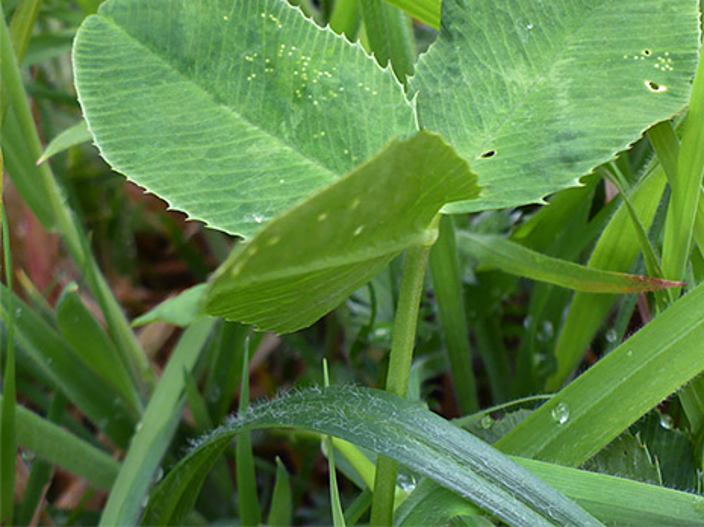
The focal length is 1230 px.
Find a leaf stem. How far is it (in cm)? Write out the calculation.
Position in the image: (401, 365)
Endpoints: (380, 523), (417, 247)
Size in the image = √((417 - 380)² + (523 - 247)²) = 278 px
Physical size ≈ 1.8 cm
Distance from the camera = focal length · physical size / size in the image = 1230 · 1.8 / 278 = 8.0 cm
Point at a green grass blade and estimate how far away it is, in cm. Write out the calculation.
Position in the image: (551, 267)
Endpoints: (459, 243), (679, 285)
Size in the image = √((679 - 459)² + (285 - 243)²) = 224 px
Physical size ≈ 1.8 cm
Distance from the camera = focal length · physical size / size in the image = 1230 · 1.8 / 224 = 9.9 cm
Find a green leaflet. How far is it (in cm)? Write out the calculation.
Position in the image: (229, 100)
Endpoints: (74, 61), (414, 130)
Size in the image = √((414 - 74)² + (130 - 61)²) = 347 px
Physical size ≈ 2.3 cm
Distance from the camera = focal length · physical size / size in the image = 1230 · 2.3 / 347 = 8.2 cm
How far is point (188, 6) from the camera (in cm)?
8.3
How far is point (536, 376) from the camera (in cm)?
10.6
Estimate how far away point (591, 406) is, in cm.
8.4
